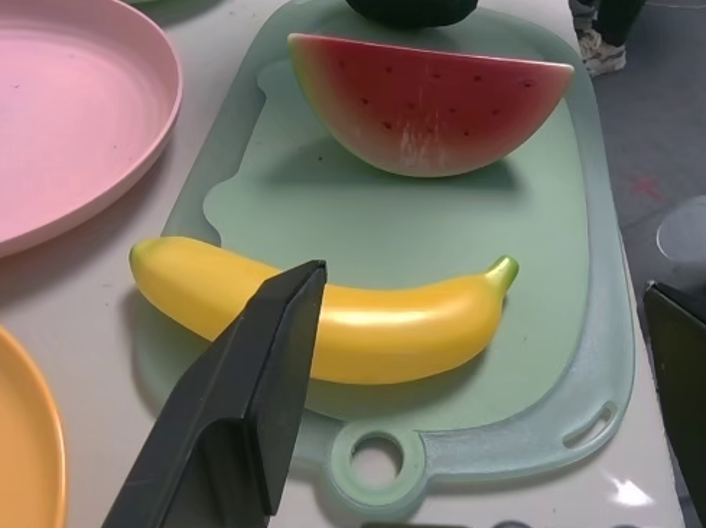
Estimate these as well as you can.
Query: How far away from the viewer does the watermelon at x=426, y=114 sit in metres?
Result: 0.27
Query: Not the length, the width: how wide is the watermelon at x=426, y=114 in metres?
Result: 0.06
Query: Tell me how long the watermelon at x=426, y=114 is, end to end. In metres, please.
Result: 0.11
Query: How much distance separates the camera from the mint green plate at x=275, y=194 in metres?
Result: 0.28
